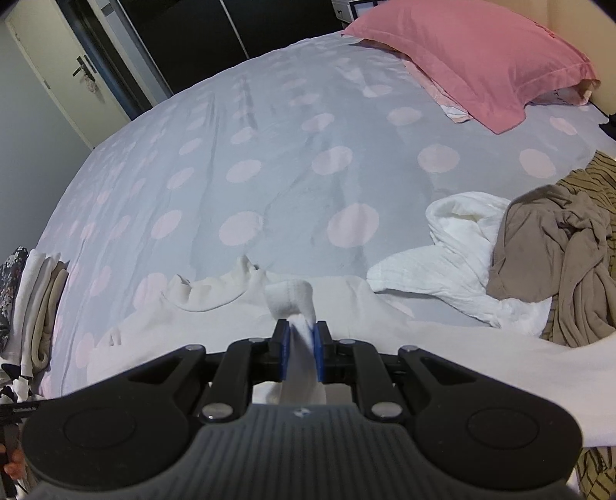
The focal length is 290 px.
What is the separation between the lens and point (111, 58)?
57.35 inches

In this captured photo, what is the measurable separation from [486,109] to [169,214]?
0.657 metres

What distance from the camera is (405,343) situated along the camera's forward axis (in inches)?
10.40

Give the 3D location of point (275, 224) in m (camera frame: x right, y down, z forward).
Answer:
(-0.043, -0.052, 0.418)

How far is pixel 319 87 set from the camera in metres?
0.671

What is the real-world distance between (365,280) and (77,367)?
51.4 centimetres

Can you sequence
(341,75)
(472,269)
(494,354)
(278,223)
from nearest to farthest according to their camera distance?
(494,354) < (472,269) < (278,223) < (341,75)

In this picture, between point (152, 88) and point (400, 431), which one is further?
point (152, 88)

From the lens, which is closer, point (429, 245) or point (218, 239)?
point (429, 245)

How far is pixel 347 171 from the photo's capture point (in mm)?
438

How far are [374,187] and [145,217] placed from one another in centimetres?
46.7

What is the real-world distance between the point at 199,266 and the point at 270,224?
12.6 cm

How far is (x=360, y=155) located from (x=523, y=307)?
1.122ft

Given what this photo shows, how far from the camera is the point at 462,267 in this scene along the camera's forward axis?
0.907 feet

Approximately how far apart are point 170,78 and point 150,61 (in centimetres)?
24.5

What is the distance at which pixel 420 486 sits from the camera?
0.113ft

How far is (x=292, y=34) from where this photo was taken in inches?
65.67

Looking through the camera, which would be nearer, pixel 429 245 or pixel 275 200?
pixel 429 245

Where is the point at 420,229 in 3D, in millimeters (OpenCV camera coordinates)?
(145, -37, 340)

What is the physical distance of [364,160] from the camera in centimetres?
44.3

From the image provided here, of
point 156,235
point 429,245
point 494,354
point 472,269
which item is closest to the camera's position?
point 494,354

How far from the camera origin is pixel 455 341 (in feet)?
0.808

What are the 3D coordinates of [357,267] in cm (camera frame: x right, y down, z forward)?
(6.2, 1.0, 33.7)
